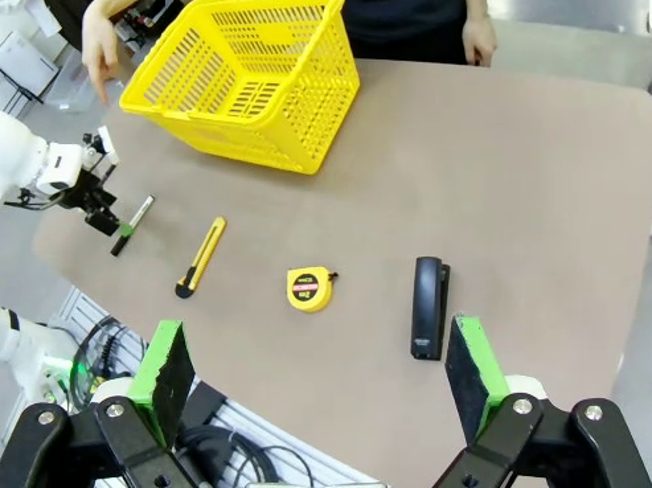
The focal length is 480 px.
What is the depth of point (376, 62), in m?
0.809
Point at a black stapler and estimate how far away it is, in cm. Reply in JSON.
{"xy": [433, 273], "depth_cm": 52.2}
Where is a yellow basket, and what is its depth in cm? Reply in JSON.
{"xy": [250, 78], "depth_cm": 93.1}
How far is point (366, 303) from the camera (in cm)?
59.9
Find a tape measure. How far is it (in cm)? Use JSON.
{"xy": [308, 283], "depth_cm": 62.8}
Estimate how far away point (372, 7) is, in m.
0.889
